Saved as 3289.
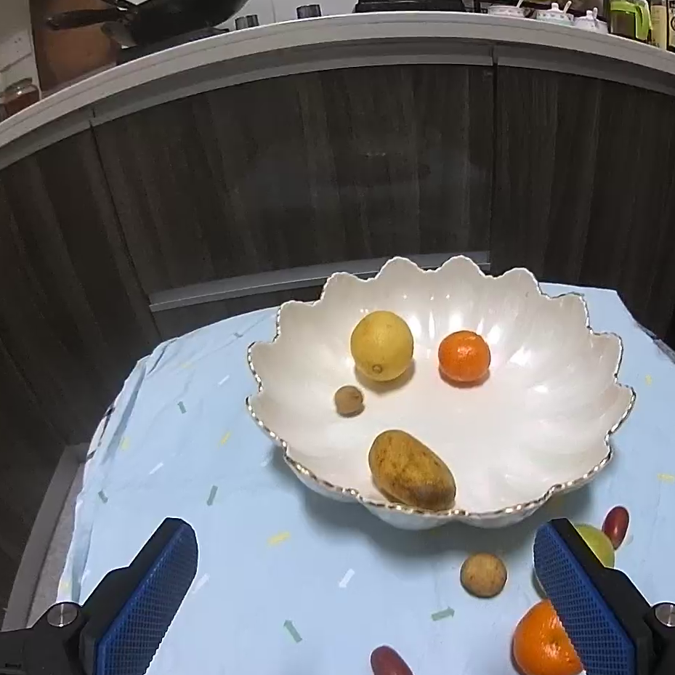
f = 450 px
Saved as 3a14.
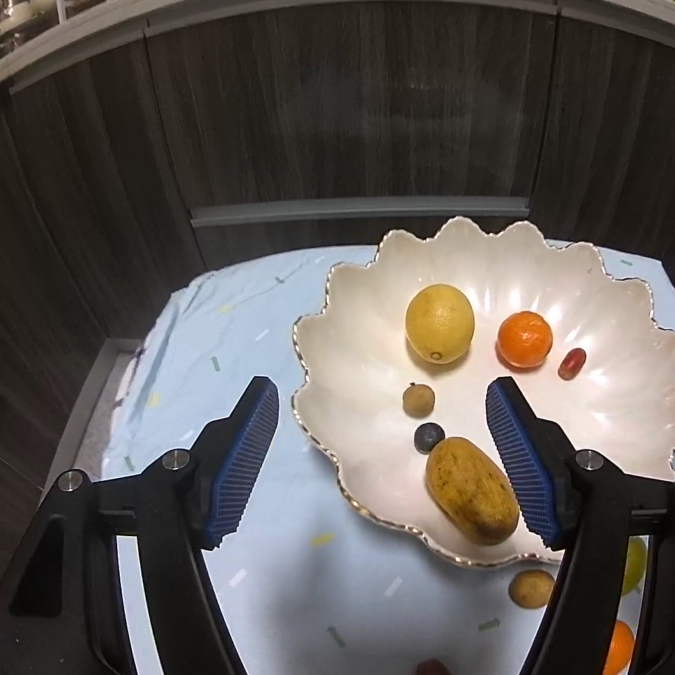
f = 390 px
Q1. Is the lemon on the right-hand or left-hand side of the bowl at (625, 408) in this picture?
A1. left

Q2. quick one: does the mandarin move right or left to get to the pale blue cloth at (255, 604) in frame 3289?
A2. left

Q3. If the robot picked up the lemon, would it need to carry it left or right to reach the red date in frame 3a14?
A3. right

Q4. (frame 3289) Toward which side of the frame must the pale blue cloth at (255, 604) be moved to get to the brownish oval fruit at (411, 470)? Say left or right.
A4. right

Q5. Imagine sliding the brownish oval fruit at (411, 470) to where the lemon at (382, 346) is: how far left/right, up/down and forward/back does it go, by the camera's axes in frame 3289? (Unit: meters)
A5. left: 0.013, up: 0.084 and forward: 0.093

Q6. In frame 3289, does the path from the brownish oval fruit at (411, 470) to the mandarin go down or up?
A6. up

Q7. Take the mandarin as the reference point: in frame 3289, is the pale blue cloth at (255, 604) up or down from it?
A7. down

